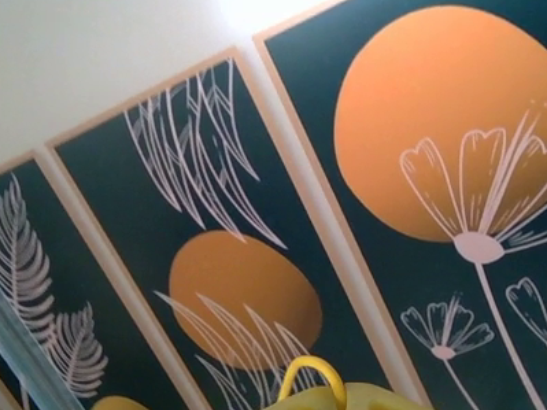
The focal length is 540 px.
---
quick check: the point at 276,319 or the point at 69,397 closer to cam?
The point at 276,319.
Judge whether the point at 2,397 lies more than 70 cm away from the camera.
Yes.
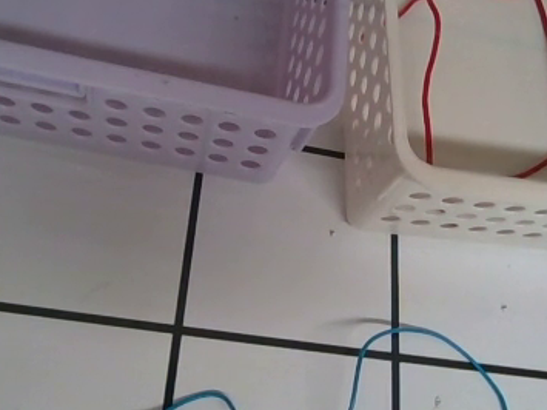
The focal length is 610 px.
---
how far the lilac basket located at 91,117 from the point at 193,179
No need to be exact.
6 cm.
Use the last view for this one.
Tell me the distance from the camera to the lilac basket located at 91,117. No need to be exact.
25 cm.
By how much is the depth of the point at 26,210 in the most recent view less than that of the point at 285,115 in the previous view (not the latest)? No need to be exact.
37 cm.
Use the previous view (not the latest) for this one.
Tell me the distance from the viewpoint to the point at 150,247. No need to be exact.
79 cm.
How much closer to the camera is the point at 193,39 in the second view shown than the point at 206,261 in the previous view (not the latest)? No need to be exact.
44 cm.
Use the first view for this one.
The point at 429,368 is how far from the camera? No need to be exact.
70 cm.
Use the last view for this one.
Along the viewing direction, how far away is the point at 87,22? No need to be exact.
31 cm.
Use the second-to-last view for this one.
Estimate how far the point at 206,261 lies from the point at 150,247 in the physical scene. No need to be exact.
9 cm.
